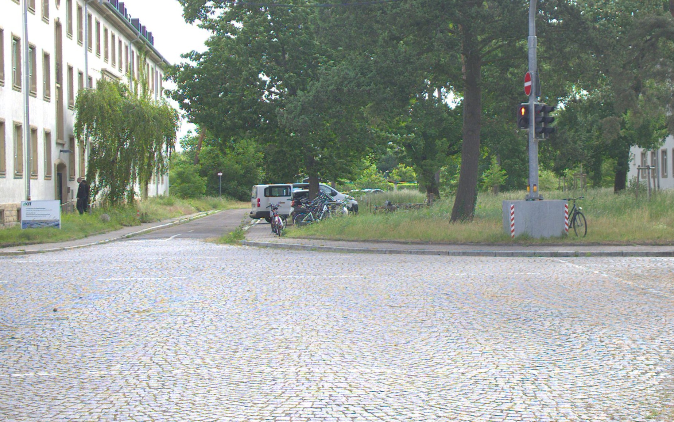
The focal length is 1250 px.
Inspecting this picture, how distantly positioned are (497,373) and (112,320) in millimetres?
5715

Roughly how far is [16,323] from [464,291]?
21.9 ft

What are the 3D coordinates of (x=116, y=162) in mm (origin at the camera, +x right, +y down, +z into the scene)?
(-10754, -2340, 61004)

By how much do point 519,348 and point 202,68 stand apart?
40.1m

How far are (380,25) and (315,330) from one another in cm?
2587

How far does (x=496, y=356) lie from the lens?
11232mm

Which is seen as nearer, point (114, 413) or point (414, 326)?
point (114, 413)

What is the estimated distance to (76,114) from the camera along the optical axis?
6040cm

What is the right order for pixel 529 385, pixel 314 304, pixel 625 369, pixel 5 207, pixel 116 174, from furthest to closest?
pixel 116 174, pixel 5 207, pixel 314 304, pixel 625 369, pixel 529 385

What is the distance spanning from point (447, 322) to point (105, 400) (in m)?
5.79

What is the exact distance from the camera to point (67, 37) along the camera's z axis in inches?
2281

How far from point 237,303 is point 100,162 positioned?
45.8 metres

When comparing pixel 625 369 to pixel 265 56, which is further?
pixel 265 56

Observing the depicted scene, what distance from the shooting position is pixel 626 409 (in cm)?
866

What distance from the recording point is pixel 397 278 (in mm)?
20678

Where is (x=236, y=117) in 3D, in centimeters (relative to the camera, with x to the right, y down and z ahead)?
(-400, -368, 4977)

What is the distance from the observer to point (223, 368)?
10346 mm

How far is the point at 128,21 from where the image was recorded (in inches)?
2991

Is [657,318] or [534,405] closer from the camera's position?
[534,405]

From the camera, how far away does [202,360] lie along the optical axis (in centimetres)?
1081

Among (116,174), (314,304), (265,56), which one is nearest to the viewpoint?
(314,304)

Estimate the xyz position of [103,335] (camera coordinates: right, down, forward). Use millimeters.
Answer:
(-2439, 1296, 13050)

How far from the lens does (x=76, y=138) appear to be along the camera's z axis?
60.0 m
